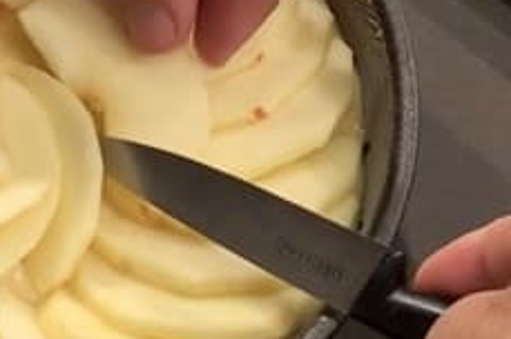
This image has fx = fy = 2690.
How far away from the viewer does the knife near [282, 237] sit?
(A) 30.1 in
(B) 44.1 in
(C) 20.5 in
A
How far away from the viewer does the point at [141, 47] sit?
(A) 31.5 in
(B) 209.5 in
(C) 111.4 in
(D) 59.3 in
A
How far away from the viewer does the point at [275, 331] sit?
(A) 17.1 in
(B) 9.6 in
(C) 30.5 in
C
